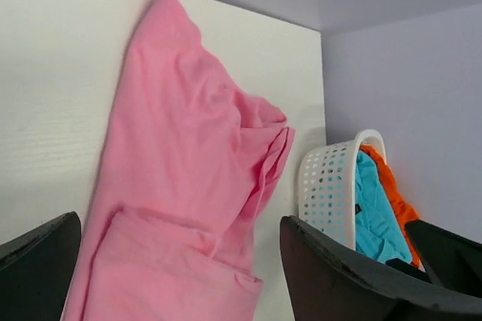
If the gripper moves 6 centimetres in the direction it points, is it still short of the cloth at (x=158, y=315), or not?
no
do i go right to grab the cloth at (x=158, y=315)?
no
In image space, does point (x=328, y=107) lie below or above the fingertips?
above
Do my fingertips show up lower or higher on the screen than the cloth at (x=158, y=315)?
higher
